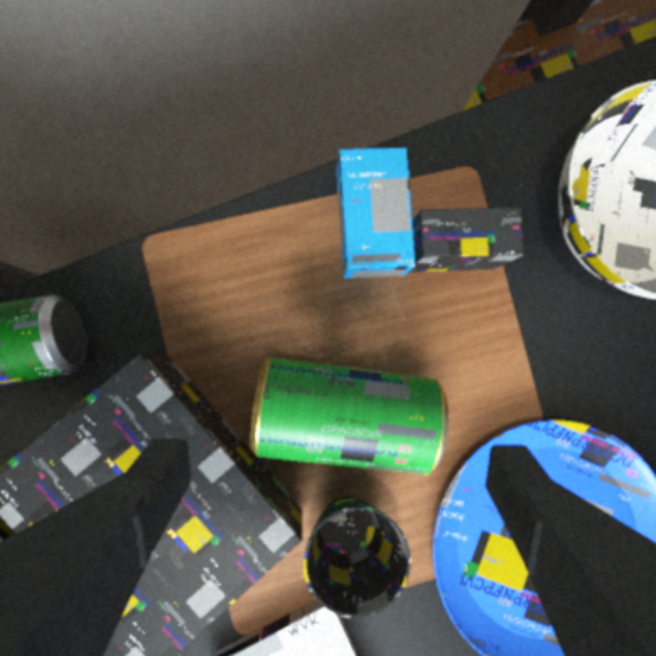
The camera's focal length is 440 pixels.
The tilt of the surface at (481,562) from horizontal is 0°.
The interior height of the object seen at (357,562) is 61 mm.
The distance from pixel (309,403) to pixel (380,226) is 134 mm.
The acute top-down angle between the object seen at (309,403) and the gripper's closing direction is 6°.
